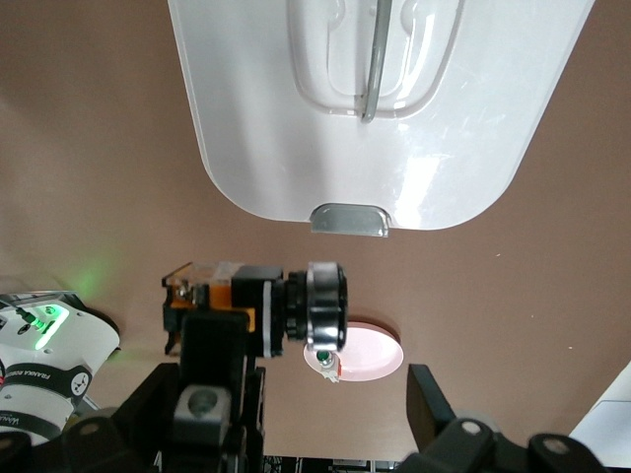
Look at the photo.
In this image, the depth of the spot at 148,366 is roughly 82.5 centimeters.
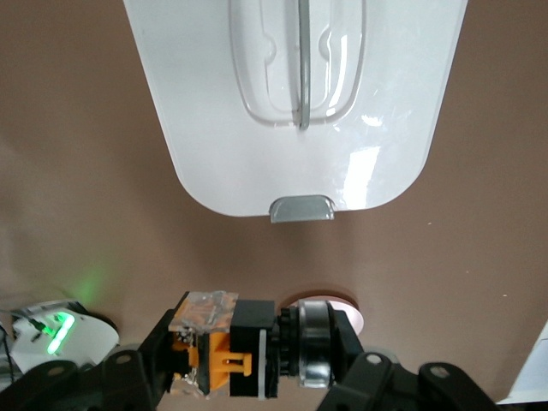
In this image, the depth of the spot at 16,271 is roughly 61.6 centimeters.
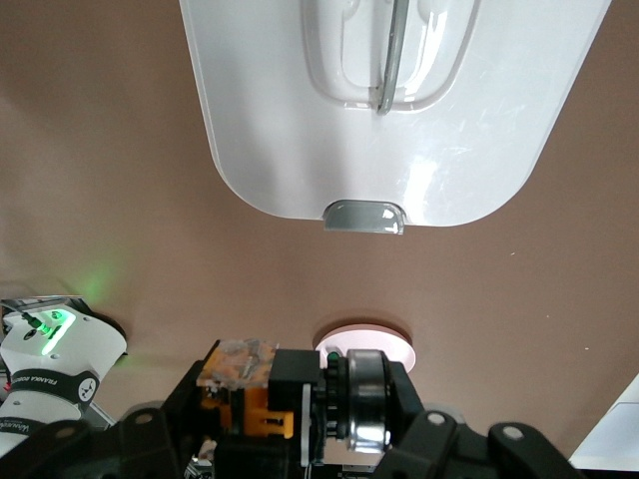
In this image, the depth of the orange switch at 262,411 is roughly 12.5 centimeters.
